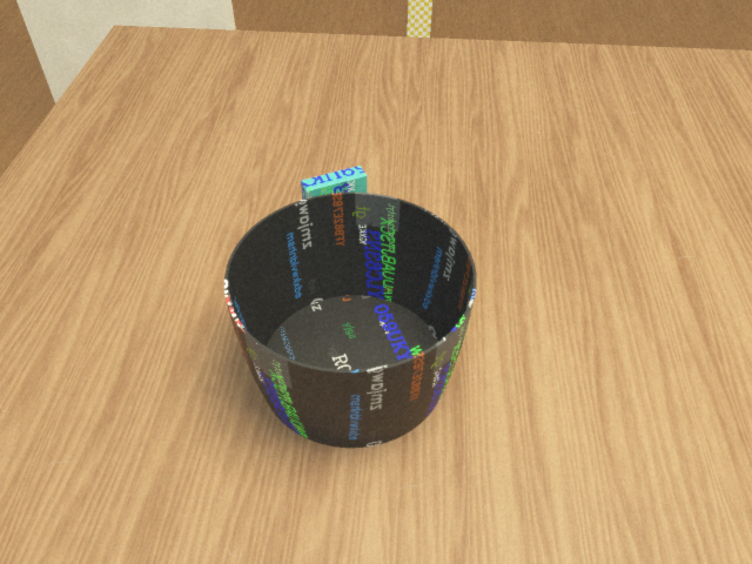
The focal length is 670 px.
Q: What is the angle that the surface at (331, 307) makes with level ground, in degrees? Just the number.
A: 0
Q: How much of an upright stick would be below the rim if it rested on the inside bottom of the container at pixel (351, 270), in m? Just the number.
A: 0.080
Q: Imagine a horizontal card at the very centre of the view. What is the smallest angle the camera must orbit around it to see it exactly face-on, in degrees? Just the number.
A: 44
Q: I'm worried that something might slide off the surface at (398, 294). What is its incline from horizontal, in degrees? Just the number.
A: 80
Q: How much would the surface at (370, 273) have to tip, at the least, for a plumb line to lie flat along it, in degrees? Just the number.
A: 9
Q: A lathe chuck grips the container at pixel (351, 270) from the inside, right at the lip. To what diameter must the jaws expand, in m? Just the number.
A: 0.130
